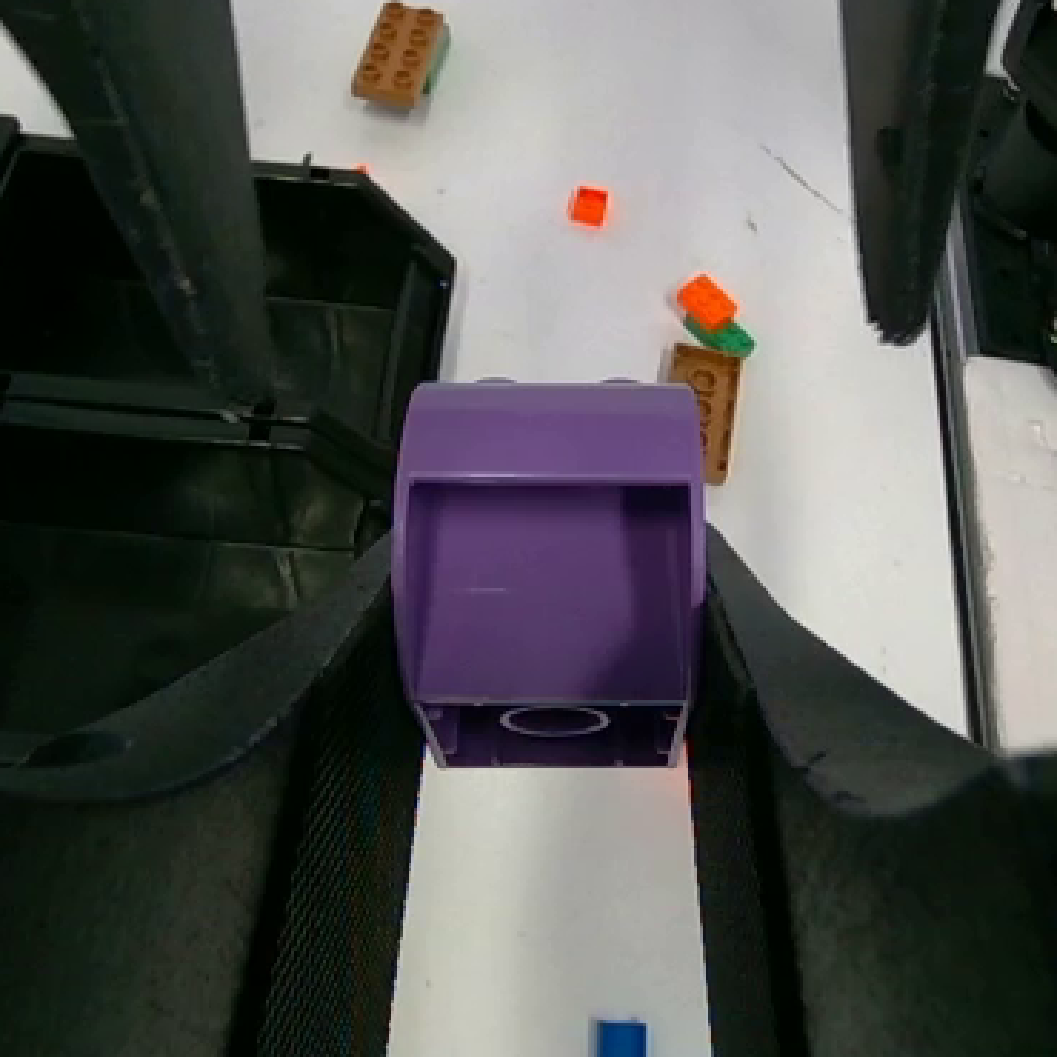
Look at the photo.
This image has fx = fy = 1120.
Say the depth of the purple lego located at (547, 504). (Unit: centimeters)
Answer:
12.0 centimeters, roughly.
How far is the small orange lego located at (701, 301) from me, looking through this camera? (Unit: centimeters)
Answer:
That's 51.5 centimeters.
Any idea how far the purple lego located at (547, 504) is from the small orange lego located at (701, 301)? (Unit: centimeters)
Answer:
Roughly 40.3 centimeters in a straight line.
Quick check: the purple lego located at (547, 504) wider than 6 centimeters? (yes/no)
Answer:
no
